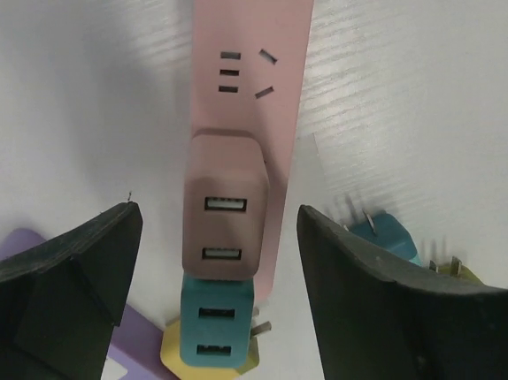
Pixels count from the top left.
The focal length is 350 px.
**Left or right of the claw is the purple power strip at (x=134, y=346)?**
left

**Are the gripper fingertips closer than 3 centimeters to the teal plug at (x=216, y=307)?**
nope

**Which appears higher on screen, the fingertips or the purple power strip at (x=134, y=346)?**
the fingertips

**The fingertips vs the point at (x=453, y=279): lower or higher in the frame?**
higher

